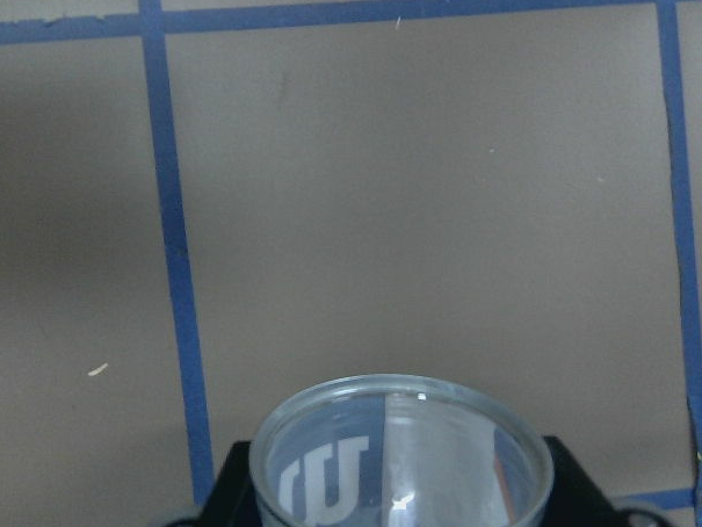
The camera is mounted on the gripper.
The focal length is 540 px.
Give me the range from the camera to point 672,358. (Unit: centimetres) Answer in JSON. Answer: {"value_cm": 26.0}
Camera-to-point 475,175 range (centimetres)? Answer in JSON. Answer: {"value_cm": 25.0}
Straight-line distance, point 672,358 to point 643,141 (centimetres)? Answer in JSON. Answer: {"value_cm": 10.6}
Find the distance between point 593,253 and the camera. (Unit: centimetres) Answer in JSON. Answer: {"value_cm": 25.6}
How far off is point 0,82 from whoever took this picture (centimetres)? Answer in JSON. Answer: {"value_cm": 23.2}
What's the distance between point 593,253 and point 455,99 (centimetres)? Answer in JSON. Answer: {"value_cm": 9.8}
